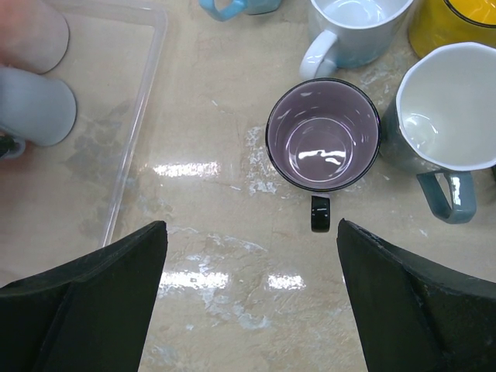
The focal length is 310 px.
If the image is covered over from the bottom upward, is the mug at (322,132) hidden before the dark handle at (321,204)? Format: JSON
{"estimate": "no"}

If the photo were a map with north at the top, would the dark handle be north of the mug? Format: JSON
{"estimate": "no"}

